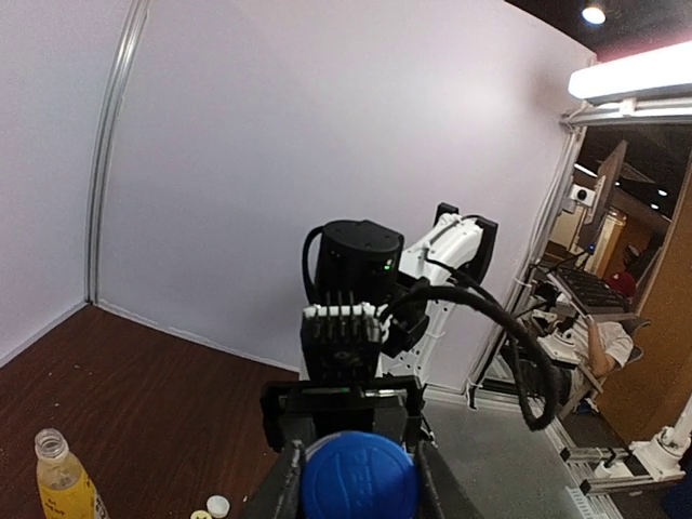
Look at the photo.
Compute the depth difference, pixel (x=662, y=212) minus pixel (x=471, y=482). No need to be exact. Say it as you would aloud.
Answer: two hundred seventy-nine centimetres
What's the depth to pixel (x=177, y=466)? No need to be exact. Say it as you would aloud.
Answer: forty-five centimetres
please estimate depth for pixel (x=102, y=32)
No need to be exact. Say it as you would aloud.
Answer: fifty-two centimetres
